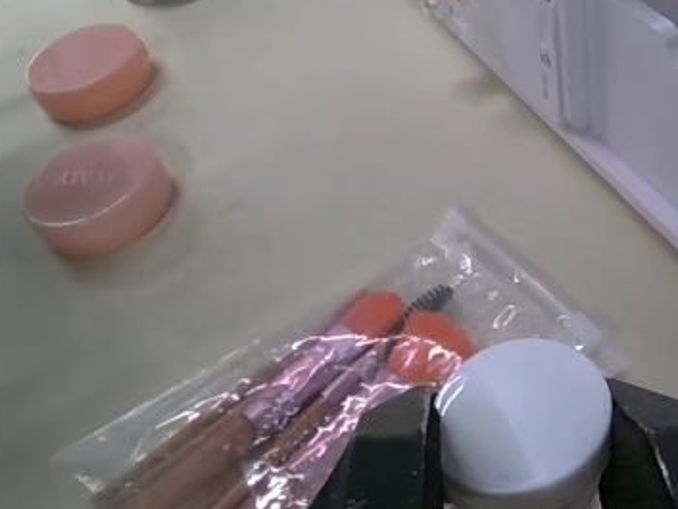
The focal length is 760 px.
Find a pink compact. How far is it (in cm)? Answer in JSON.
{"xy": [98, 193], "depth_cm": 26.8}
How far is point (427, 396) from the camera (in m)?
0.092
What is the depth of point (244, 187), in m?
0.277
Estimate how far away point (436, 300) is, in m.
0.224
